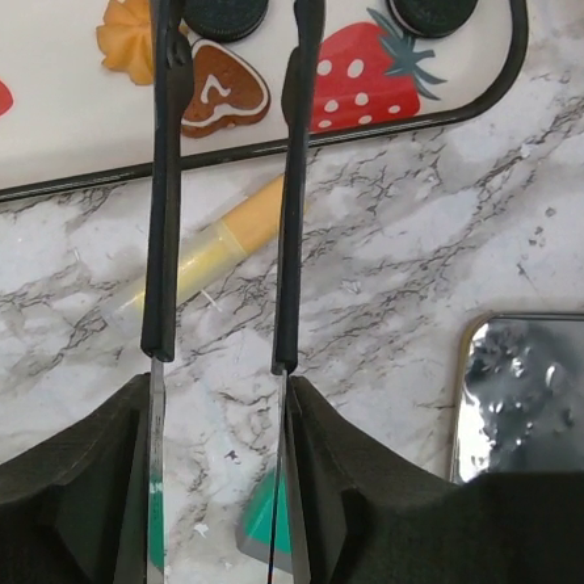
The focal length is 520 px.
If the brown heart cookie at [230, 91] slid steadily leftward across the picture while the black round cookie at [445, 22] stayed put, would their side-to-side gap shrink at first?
No
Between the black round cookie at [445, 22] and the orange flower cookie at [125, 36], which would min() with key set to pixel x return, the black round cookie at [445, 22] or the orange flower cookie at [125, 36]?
The orange flower cookie
